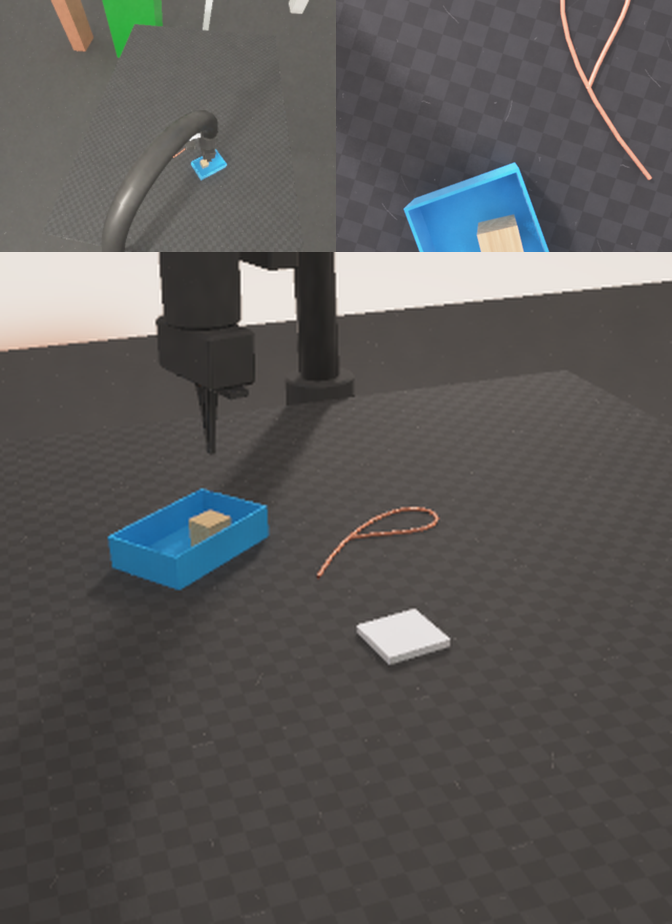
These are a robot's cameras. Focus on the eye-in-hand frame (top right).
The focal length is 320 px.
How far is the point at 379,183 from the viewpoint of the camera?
0.23 meters

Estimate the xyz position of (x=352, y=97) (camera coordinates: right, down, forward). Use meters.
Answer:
(-0.112, -0.021, 0.231)

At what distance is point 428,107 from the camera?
233mm

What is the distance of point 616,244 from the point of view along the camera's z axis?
0.24 m

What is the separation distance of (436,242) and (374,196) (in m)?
0.06

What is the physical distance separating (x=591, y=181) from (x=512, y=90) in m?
0.09

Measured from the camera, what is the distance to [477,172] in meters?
0.23

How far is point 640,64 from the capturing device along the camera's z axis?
0.791 feet

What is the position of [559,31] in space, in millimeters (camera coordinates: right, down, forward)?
(39, -68, 238)

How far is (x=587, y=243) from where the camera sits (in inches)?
9.41

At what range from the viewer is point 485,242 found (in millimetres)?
205

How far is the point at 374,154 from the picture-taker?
0.759 feet

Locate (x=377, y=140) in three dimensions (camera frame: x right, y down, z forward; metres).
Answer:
(-0.094, 0.011, 0.232)

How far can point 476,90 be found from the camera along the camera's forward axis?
0.772 ft
